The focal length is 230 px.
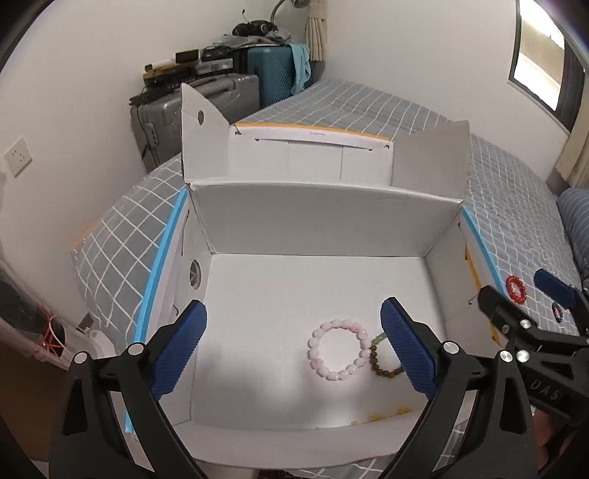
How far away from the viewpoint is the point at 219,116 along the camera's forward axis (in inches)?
12.19

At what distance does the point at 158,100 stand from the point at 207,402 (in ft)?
2.425

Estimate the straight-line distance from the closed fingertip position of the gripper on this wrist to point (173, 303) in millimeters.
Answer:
115

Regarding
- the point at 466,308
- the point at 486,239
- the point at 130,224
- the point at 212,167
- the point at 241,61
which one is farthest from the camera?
the point at 241,61

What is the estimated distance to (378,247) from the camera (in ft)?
0.983

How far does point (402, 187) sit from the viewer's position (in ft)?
1.310

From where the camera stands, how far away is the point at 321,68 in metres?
0.982

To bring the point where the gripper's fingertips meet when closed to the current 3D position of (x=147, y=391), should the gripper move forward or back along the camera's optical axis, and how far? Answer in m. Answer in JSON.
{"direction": "back", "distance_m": 0.085}

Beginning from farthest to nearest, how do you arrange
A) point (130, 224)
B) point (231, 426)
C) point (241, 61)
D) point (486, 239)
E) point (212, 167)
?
point (241, 61)
point (486, 239)
point (130, 224)
point (212, 167)
point (231, 426)

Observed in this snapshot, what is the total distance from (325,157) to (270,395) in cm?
40.9

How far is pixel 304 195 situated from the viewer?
0.746 ft

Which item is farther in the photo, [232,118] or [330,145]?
[232,118]

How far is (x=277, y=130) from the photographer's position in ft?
1.326

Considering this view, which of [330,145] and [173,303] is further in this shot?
[330,145]

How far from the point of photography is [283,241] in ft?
0.937

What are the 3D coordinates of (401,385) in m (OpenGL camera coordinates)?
(0.126, -0.166, -0.202)

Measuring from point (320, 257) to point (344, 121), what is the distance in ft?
2.011

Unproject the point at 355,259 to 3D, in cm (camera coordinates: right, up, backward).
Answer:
(8.8, -2.5, -31.2)

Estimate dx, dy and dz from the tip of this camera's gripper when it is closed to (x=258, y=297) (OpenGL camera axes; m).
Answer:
(-0.041, -0.032, -0.138)

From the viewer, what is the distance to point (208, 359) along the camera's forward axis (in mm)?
216

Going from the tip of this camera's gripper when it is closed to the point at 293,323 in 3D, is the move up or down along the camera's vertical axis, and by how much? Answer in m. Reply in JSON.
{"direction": "down", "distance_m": 0.059}

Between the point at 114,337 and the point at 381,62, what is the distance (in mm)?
1387

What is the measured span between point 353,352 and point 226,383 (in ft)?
0.475

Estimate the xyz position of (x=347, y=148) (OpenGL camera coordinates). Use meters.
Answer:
(0.110, 0.190, -0.422)

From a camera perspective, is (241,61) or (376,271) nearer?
(376,271)

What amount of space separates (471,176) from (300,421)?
827 millimetres

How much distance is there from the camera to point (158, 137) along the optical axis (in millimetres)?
535
